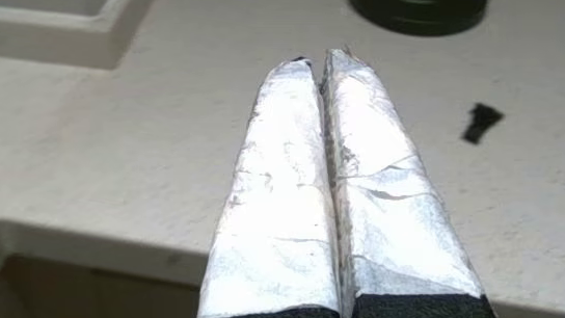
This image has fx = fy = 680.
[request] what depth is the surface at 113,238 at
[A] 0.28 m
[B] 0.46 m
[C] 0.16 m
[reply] B
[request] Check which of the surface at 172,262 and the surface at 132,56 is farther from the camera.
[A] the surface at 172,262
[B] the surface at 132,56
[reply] B
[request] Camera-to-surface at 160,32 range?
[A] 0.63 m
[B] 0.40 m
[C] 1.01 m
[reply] A
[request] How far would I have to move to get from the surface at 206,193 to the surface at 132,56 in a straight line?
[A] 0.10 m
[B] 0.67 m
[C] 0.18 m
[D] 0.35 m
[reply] C
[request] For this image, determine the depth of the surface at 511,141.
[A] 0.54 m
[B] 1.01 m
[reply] A
